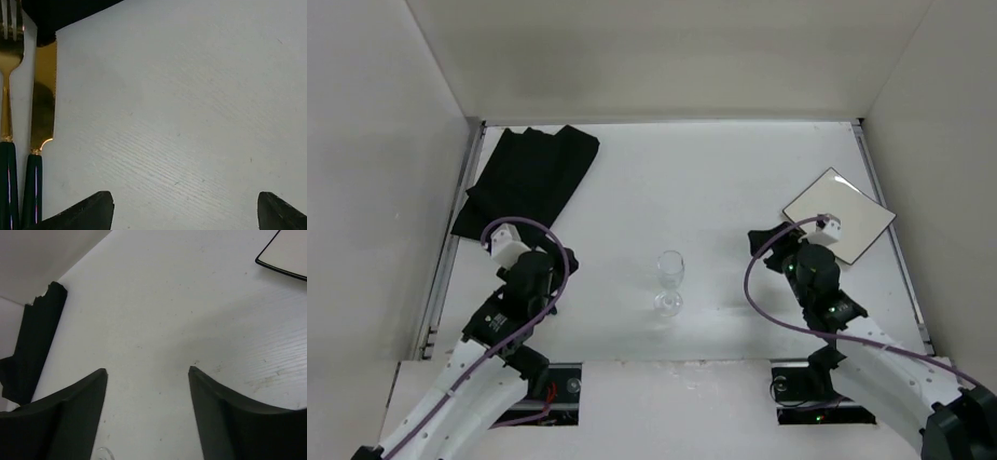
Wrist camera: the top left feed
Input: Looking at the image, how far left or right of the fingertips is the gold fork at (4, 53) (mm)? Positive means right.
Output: -135
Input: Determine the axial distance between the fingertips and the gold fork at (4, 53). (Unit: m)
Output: 0.124
